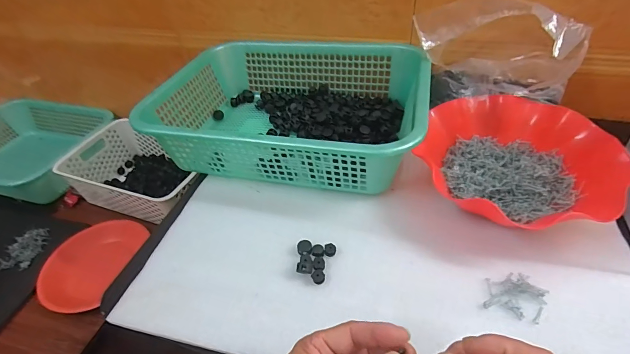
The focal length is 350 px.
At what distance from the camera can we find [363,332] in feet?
0.833

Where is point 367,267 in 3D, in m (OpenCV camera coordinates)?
(0.058, 0.099, 0.380)

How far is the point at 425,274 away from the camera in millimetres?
371

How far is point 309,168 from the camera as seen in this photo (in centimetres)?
43.6

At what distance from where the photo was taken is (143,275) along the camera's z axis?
39.6 cm

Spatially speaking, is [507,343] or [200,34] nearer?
[507,343]

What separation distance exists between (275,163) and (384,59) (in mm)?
285

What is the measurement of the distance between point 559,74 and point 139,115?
1.861 feet

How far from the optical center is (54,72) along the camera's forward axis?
1222 millimetres

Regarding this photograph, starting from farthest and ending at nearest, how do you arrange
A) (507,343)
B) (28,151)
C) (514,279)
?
(28,151) > (514,279) > (507,343)

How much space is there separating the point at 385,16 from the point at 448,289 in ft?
1.399

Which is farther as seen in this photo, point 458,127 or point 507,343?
point 458,127

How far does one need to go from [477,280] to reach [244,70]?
53.3 cm

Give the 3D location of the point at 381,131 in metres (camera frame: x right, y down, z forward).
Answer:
(0.097, -0.067, 0.509)

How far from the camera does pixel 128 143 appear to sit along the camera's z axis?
888mm

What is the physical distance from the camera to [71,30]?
1237 mm

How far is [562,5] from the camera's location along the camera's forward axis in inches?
19.00

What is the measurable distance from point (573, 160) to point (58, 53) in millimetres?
1515

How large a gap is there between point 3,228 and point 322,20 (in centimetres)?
78.1

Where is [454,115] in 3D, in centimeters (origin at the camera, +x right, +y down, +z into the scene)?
(19.5, -8.5, 48.4)

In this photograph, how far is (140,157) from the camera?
2.974 feet

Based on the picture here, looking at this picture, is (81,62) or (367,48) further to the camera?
(81,62)

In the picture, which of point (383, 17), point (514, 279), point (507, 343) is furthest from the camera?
point (383, 17)
